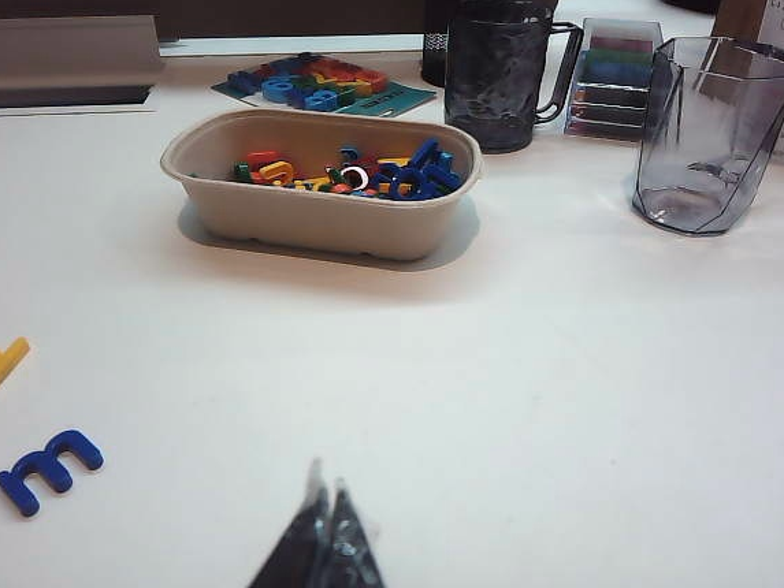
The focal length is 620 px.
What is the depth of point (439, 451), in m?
0.255
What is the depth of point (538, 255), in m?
0.370
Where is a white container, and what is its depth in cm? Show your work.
Pixel: (274, 215)
Edges: (161, 163), (460, 196)
Apparent size = sqrt((460 - 161)^2 + (196 - 163)^2) = 301 px
True size: about 17.3 cm
Depth = focal length * true size / apparent size = 620 * 17.3 / 301 = 35.6 cm
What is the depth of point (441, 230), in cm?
35.2
